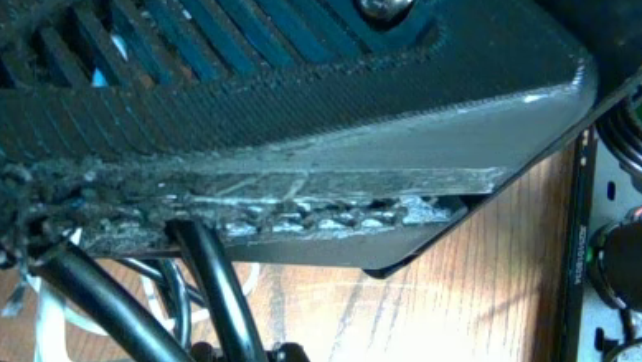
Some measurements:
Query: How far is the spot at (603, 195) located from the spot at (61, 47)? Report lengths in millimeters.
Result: The spot at (61, 47) lies at a distance from the spot at (603, 195) of about 428 millimeters.
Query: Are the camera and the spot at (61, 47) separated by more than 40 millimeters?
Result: Yep.
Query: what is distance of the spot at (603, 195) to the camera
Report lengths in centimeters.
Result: The camera sees the spot at (603, 195) at a depth of 41.5 centimeters.
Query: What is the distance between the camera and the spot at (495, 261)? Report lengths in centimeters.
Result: The distance from the camera to the spot at (495, 261) is 40.2 centimeters.
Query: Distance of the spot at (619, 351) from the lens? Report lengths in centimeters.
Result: In camera coordinates, the spot at (619, 351) has a depth of 36.3 centimeters.
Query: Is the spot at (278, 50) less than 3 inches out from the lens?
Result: Yep.
